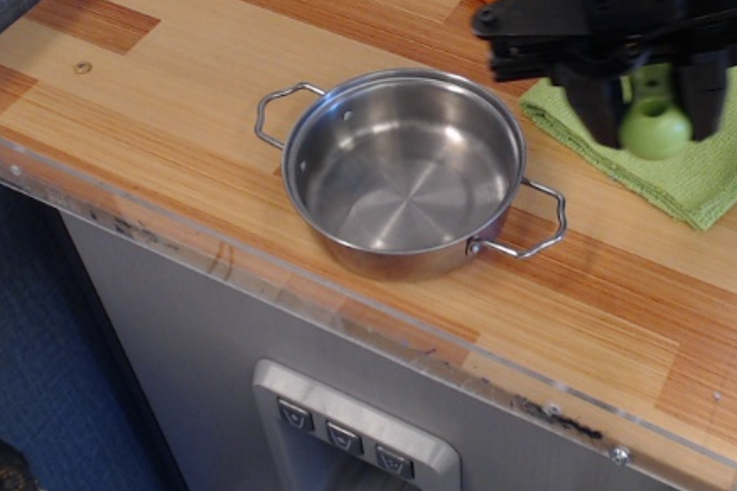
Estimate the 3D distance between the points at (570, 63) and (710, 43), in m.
0.04
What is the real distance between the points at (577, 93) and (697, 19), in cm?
4.8
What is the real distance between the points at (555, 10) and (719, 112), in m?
0.07
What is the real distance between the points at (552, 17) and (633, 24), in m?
0.03
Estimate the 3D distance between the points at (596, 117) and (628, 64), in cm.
2.2
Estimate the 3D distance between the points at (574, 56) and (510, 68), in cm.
2.3
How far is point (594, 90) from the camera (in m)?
0.33
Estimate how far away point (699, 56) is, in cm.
31.4
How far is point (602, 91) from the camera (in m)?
0.33
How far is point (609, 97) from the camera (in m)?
0.33
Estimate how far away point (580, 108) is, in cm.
33.7
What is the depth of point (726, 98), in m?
0.33
